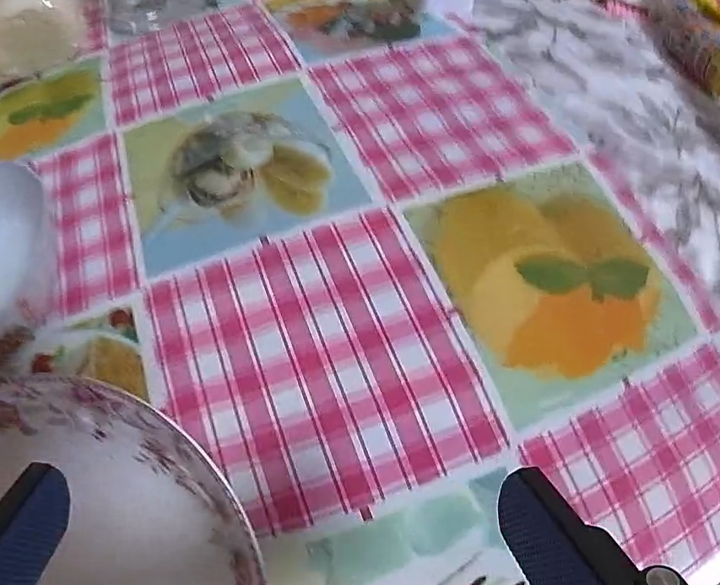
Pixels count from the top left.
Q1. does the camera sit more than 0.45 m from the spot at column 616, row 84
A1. no

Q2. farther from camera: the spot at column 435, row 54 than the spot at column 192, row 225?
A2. yes

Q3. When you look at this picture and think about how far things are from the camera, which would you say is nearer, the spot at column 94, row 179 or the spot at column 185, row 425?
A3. the spot at column 185, row 425

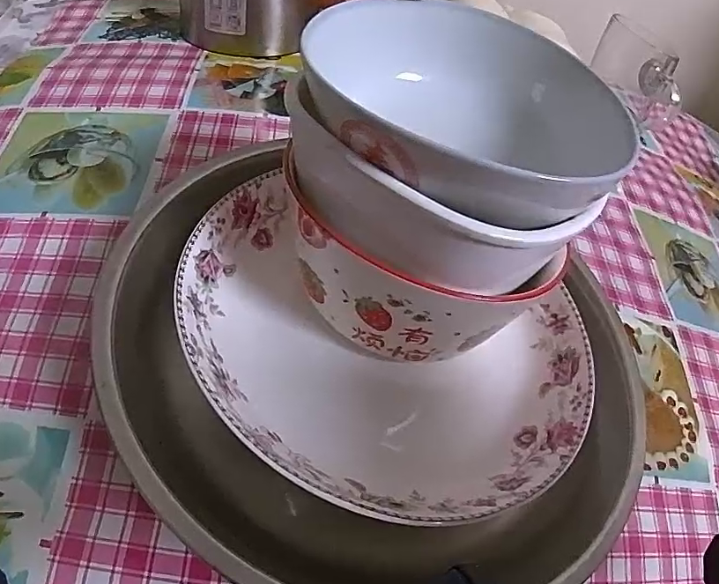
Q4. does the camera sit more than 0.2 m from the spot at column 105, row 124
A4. yes

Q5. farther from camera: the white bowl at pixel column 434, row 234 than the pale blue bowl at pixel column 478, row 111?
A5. no

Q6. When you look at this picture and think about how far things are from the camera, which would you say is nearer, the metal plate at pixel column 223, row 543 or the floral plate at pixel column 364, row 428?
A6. the metal plate

